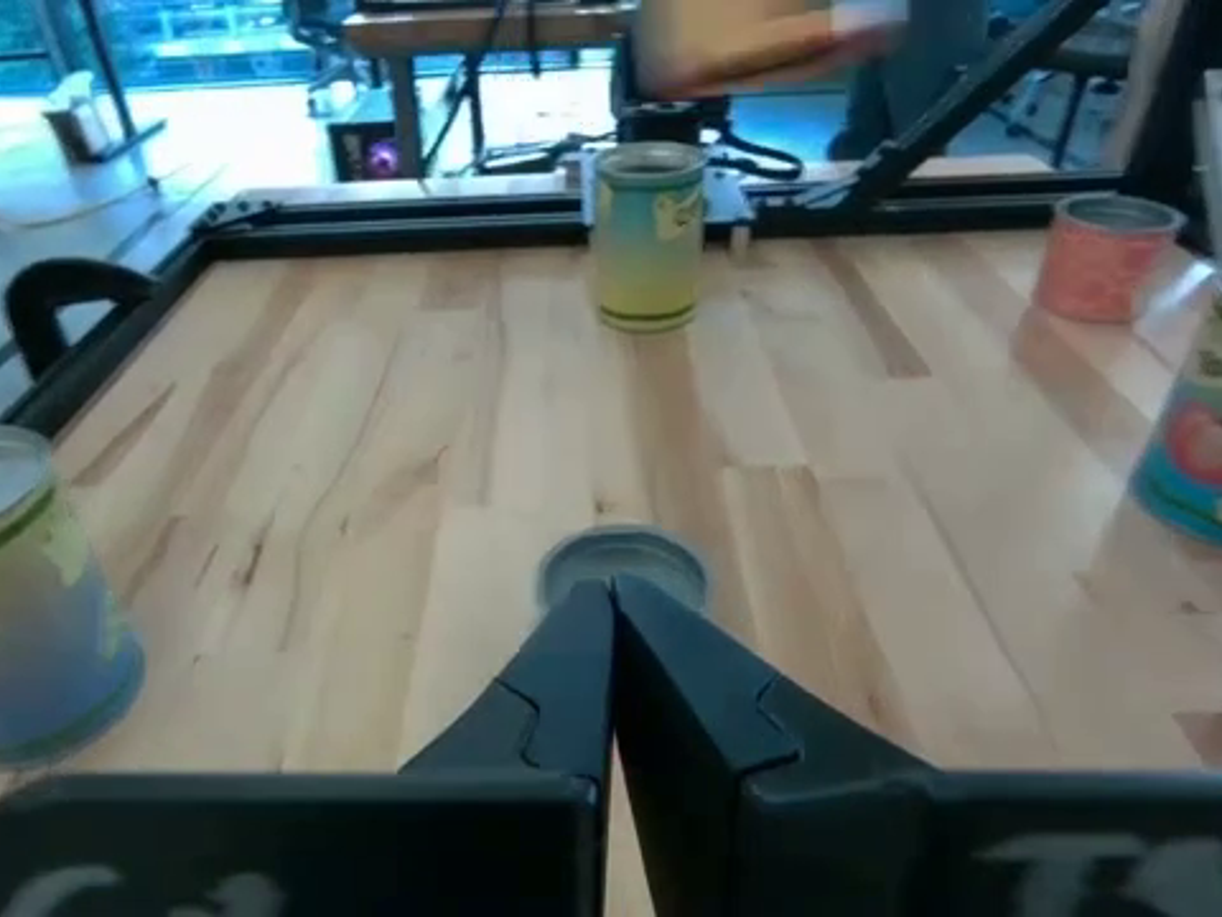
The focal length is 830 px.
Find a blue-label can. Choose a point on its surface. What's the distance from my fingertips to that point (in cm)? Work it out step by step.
Where the fingertips would meet: at (604, 611), depth ≈ 11.0 cm
Blue-label can: at (647, 174), depth ≈ 46.8 cm
Forward = object depth - fingertip depth = 46.8 - 11.0 = 35.8 cm
Right of the fingertips ≈ 5.8 cm
Down from the fingertips ≈ -18.5 cm
Total distance = √(forward² + right² + down²) = √(35.8² + 5.8² + (-18.5)²) = 40.7 cm
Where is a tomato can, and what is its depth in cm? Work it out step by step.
Pixel: (1116, 230)
Edge pixels: (1093, 318), (1123, 197)
Size in pixels = √((1123 - 1093)² + (318 - 197)²) = 125 px
Physical size ≈ 7.7 cm
Distance from the camera = focal length × physical size / size in pixels = 830 × 7.7 / 125 = 51.1 cm
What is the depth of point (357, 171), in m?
2.45
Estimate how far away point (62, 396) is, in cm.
47.2
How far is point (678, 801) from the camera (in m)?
0.07
